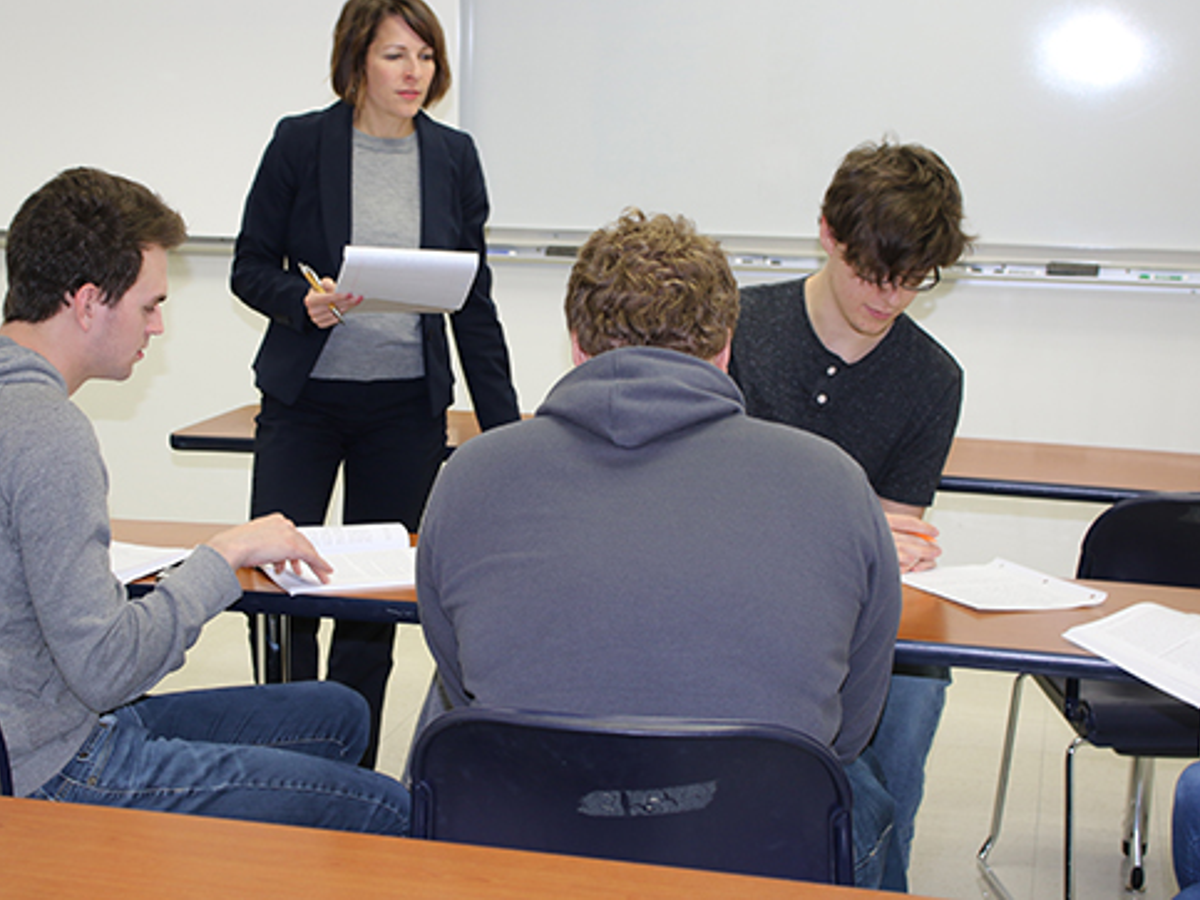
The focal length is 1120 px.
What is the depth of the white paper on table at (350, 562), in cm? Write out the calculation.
Edges: (261, 568), (415, 561)
True size: about 23.5 cm
Apparent size = sqrt((415 - 261)^2 + (568 - 561)^2) = 154 px
Distance from the camera = focal length * true size / apparent size = 1120 * 23.5 / 154 = 170.9 cm
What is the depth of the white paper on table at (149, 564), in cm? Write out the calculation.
Edges: (109, 544), (191, 553)
True size: about 12.5 cm
Apparent size = sqrt((191 - 109)^2 + (553 - 544)^2) = 82 px
Distance from the camera = focal length * true size / apparent size = 1120 * 12.5 / 82 = 170.7 cm
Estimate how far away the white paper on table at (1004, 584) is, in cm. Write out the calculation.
Edges: (917, 589), (1102, 591)
True size: about 27.0 cm
Apparent size = sqrt((1102 - 917)^2 + (591 - 589)^2) = 185 px
Distance from the camera = focal length * true size / apparent size = 1120 * 27.0 / 185 = 163.5 cm
